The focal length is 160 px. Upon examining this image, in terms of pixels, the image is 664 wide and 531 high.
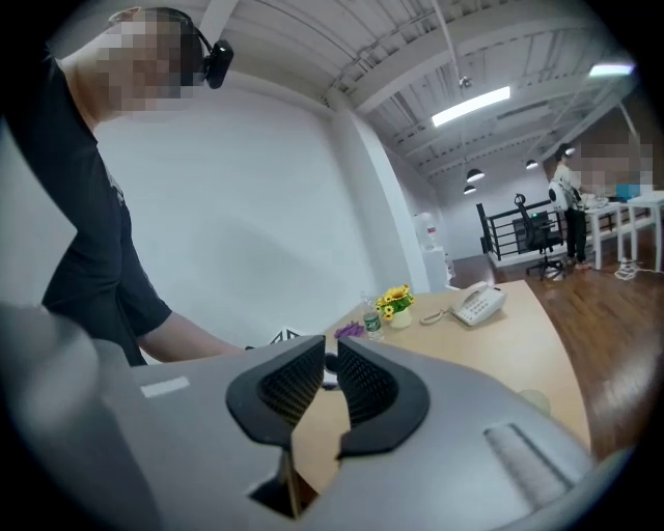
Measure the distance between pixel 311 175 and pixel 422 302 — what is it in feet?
3.578

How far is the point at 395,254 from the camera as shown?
127.2cm

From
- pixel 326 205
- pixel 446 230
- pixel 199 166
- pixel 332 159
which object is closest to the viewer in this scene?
pixel 199 166

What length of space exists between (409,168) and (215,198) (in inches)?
159.96

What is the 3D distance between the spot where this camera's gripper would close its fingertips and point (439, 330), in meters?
0.620

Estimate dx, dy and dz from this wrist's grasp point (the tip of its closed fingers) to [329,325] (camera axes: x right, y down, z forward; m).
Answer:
(-0.021, 0.338, 0.802)

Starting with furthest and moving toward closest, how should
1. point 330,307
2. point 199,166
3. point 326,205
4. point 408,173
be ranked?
point 408,173 > point 326,205 > point 330,307 > point 199,166

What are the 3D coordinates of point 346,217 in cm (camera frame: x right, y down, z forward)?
(9.4, -34.2, 120.2)

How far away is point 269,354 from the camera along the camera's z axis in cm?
7.5

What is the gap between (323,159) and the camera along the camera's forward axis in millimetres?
1153

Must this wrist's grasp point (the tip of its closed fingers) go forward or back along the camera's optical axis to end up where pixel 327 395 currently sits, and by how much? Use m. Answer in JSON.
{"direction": "forward", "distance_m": 0.291}

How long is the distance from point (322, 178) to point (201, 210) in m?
0.835

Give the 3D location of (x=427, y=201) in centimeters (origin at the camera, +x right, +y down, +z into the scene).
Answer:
(250.7, -157.8, 367.4)

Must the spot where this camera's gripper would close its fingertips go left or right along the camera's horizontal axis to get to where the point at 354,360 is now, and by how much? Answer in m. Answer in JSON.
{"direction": "right", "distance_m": 0.019}

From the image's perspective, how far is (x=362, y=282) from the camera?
1.194 meters

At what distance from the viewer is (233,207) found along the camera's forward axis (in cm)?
65.5

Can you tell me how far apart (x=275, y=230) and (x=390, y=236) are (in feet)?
3.020

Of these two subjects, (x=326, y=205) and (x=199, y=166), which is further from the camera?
(x=326, y=205)

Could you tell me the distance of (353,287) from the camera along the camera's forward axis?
111.2 cm

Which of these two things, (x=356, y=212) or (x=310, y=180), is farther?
(x=356, y=212)

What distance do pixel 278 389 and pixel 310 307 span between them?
2.681 feet

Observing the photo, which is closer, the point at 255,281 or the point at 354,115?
the point at 255,281

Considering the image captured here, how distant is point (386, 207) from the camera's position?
4.062 ft

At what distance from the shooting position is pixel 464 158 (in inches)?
119.65

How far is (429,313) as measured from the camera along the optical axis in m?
0.653

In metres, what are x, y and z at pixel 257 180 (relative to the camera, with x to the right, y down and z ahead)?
(-0.418, -0.439, 0.756)

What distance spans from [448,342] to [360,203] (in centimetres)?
122.3
